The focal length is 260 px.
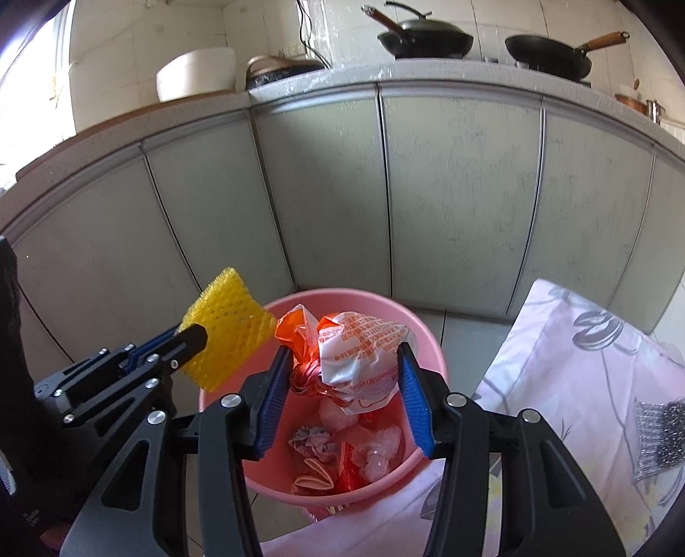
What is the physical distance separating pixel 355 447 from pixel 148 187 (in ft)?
2.01

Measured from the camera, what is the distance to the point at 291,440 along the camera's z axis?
339mm

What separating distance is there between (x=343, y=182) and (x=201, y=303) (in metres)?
0.61

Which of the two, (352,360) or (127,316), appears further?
(127,316)

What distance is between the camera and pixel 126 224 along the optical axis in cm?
38.2

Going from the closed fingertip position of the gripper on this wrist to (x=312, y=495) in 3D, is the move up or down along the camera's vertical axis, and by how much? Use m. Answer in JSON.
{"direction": "down", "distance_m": 0.219}

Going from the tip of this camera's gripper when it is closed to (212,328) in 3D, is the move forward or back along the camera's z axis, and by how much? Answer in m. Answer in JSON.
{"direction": "forward", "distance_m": 0.035}

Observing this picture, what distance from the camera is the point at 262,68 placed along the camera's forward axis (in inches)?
24.56

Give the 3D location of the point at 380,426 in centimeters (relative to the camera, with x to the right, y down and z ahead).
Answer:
(5.6, 21.8, 36.0)

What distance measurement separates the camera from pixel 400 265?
0.80m

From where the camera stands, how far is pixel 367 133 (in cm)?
58.2

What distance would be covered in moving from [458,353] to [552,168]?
60.0 centimetres

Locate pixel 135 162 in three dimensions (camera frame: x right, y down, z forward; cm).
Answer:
(-42.1, -24.5, 36.6)

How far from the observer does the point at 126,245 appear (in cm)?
39.1

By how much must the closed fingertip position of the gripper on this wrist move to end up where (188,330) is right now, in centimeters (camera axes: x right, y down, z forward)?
(-10.0, -0.7, 1.5)

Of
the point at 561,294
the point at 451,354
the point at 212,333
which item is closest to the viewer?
the point at 212,333

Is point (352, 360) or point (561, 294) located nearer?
point (352, 360)

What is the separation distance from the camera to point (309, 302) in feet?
1.00

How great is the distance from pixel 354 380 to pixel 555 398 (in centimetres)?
20.2

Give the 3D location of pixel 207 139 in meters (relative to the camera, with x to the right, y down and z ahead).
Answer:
(-0.340, -0.363, 0.525)

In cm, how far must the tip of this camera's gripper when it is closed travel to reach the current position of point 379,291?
78.0

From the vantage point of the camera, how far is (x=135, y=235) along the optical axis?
0.41m

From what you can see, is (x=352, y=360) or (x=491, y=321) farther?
(x=491, y=321)

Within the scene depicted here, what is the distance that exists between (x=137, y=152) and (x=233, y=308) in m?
0.48

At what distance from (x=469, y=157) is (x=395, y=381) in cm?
60.1

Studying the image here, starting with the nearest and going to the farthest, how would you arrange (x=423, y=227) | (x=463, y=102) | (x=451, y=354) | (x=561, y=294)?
1. (x=561, y=294)
2. (x=463, y=102)
3. (x=423, y=227)
4. (x=451, y=354)

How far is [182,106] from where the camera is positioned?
40.9 cm
